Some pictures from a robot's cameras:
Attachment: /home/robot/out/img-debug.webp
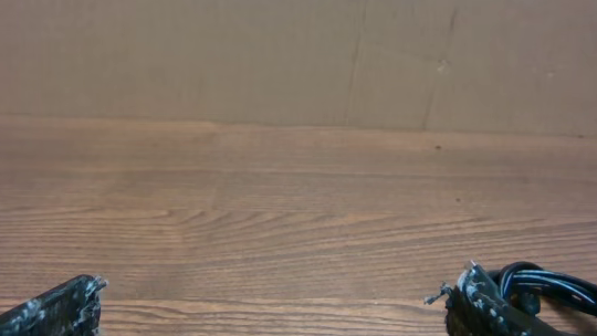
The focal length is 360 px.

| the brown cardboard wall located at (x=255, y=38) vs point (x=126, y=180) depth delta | 12.4 cm |
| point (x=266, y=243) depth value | 35.9 cm |
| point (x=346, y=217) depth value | 41.0 cm |
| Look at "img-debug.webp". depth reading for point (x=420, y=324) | 29.4 cm |
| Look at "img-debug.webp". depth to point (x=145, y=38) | 53.5 cm |
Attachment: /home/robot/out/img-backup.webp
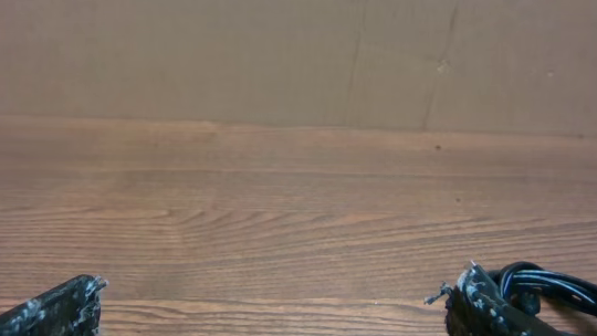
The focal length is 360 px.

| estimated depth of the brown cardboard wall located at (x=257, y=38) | 55.5 cm |
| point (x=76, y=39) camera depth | 52.3 cm |
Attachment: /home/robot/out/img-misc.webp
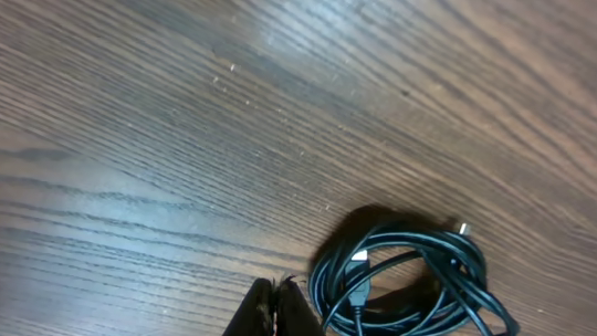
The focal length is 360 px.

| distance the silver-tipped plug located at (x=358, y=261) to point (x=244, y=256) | 7.1 cm |
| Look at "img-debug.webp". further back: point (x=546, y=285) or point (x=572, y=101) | Point (x=572, y=101) |
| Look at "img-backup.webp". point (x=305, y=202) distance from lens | 42.6 cm |
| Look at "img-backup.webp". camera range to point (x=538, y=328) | 7.0 cm |
